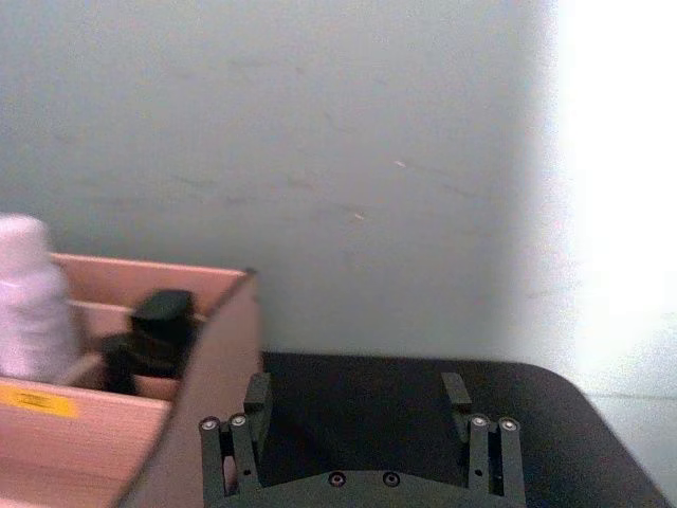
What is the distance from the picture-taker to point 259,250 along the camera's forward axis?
1.371ft

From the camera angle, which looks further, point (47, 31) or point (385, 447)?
point (47, 31)

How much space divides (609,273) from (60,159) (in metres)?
0.54

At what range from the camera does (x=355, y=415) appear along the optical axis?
0.36 metres

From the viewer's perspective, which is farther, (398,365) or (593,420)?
(398,365)

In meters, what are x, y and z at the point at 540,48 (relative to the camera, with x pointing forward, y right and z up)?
(0.339, 0.168, 0.169)

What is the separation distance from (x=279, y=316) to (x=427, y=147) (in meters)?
0.23

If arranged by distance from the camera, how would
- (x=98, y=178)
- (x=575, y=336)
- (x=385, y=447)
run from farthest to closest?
(x=575, y=336), (x=98, y=178), (x=385, y=447)

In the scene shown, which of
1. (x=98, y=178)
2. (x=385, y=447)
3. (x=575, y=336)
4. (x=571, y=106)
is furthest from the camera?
(x=575, y=336)

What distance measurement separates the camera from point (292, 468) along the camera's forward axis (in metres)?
0.31

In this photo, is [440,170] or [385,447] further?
[440,170]

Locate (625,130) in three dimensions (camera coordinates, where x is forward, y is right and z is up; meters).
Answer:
(0.358, 0.251, 0.107)

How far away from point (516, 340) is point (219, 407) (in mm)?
316

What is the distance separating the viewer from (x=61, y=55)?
0.36m

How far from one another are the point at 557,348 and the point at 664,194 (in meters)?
0.18

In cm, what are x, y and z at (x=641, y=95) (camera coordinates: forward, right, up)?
(34.7, 25.7, 13.3)

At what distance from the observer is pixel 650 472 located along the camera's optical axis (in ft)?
1.60

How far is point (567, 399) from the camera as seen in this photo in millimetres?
384

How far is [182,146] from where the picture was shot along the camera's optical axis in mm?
385

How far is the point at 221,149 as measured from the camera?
1.259ft

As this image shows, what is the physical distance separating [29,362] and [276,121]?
0.845 ft

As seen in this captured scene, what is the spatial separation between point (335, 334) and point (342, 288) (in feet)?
0.18

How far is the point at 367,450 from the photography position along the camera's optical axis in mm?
325
